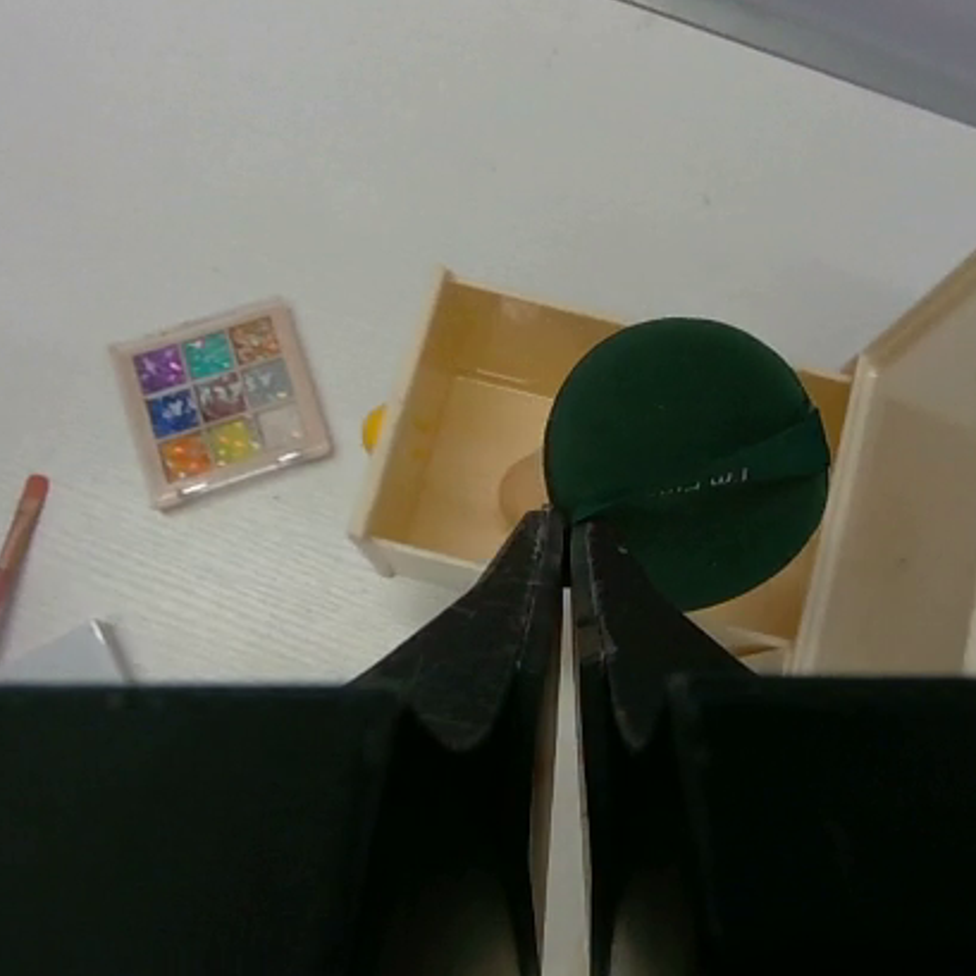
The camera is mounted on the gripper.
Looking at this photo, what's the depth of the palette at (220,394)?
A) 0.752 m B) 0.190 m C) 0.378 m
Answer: C
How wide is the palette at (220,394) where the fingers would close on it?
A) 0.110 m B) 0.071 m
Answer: B
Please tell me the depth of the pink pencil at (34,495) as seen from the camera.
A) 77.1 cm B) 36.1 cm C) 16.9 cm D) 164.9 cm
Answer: B
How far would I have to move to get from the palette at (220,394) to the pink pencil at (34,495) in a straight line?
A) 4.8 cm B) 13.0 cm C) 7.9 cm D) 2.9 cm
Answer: C
